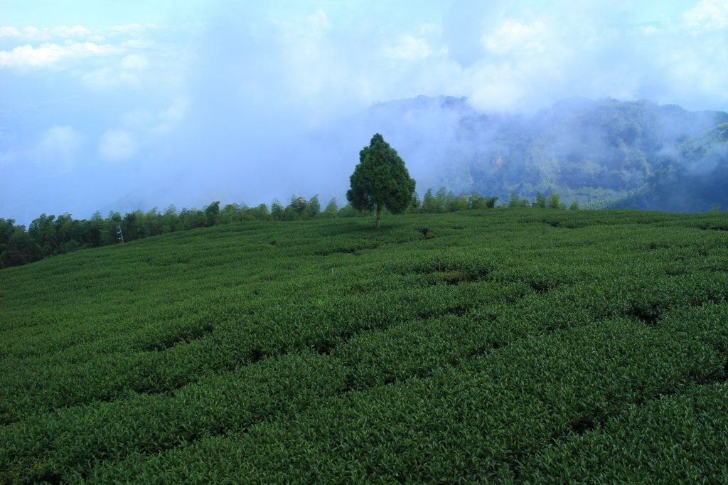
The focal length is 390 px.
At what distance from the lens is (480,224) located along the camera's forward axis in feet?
108

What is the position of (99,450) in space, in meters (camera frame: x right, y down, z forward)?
(-4.43, 3.49, 6.61)

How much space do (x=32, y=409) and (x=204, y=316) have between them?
14.5ft

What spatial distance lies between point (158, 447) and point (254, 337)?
3680 mm

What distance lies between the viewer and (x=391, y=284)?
43.5ft

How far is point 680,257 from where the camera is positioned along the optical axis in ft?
45.7

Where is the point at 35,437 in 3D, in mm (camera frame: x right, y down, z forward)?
(-5758, 3417, 6895)

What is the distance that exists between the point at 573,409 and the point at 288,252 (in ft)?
73.1

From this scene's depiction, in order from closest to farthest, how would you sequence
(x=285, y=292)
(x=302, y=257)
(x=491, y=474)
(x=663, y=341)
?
(x=491, y=474) < (x=663, y=341) < (x=285, y=292) < (x=302, y=257)

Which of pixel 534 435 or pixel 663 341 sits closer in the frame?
pixel 534 435

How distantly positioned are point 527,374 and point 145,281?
21.5m

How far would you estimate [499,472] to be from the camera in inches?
204

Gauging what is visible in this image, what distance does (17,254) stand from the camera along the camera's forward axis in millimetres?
59688

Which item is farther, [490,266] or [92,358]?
[490,266]

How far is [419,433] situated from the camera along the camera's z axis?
593 cm

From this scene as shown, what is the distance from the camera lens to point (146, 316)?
1341cm

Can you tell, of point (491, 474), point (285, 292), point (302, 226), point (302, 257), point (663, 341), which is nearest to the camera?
point (491, 474)

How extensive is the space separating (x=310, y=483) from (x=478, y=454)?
2.38 metres

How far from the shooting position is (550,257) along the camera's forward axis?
52.0ft

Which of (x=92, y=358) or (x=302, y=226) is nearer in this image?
(x=92, y=358)

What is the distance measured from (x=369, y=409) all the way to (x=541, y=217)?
107ft

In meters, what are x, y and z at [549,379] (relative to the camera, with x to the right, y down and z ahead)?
(3.27, 2.41, 6.93)

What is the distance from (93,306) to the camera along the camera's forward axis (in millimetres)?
17062
